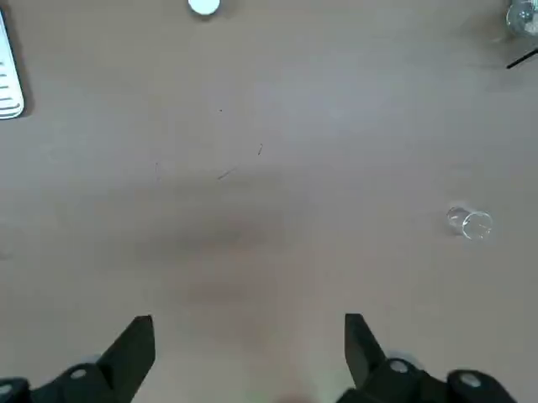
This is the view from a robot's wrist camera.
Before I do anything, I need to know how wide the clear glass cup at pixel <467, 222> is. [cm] 5.2 centimeters.
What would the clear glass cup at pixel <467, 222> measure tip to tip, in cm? 8.1 centimeters.
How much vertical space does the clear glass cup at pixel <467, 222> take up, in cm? 2.1 centimeters.
